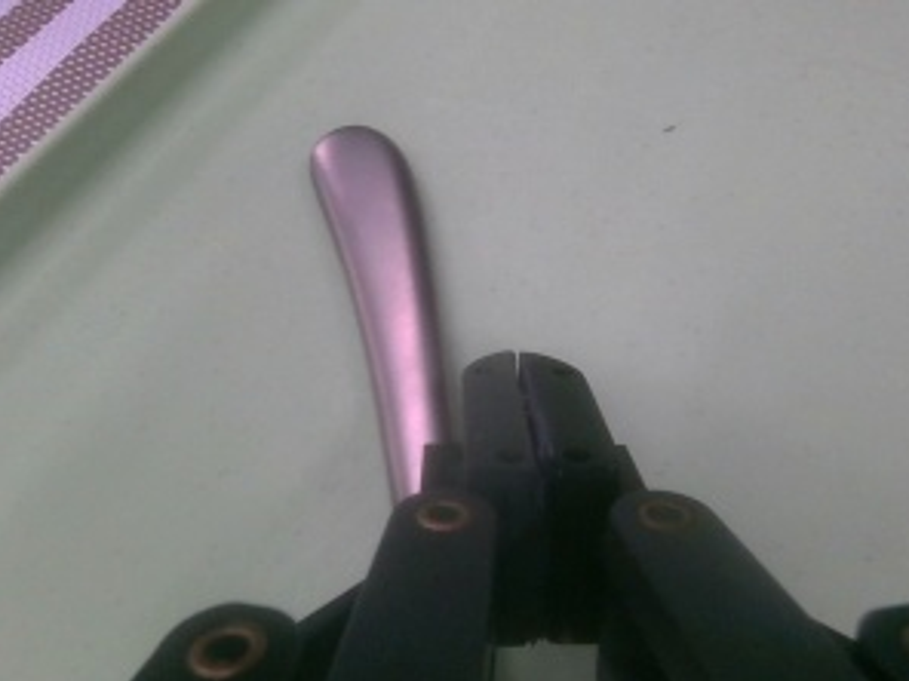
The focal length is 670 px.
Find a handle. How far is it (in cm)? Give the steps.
Pixel: (376, 262)
Edge pixels: (357, 317), (431, 298)
Span in pixels = sqrt((431 - 357)^2 + (317 - 298)^2) = 76 px
Actual span: about 1.4 cm
Depth = focal length * actual span / span in pixels = 670 * 1.4 / 76 = 12.3 cm
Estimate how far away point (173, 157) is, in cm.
13.6
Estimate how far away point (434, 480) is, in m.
0.081
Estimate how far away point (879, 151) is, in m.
0.134
